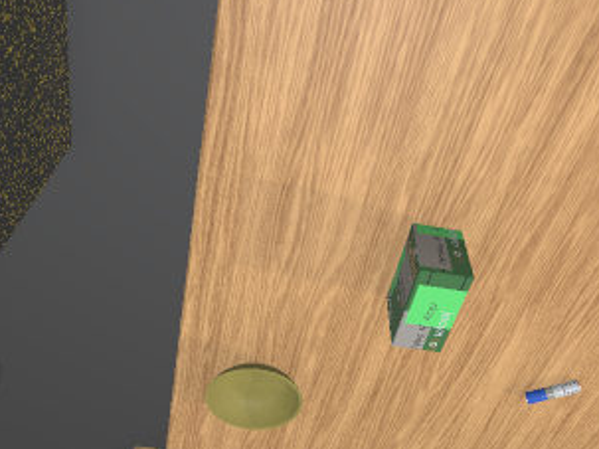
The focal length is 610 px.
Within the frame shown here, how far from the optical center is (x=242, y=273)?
0.449 m

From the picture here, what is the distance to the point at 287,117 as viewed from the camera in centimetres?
37.4

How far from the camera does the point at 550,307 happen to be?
1.495 ft

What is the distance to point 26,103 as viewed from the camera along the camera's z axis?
40.62 inches

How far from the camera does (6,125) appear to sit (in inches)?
38.12

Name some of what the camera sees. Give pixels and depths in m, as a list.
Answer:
- bowl (254, 396): 0.527 m
- battery (552, 392): 0.501 m
- box (427, 287): 0.383 m

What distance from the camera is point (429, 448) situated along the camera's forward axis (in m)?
0.570

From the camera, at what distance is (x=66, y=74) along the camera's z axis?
1201 millimetres
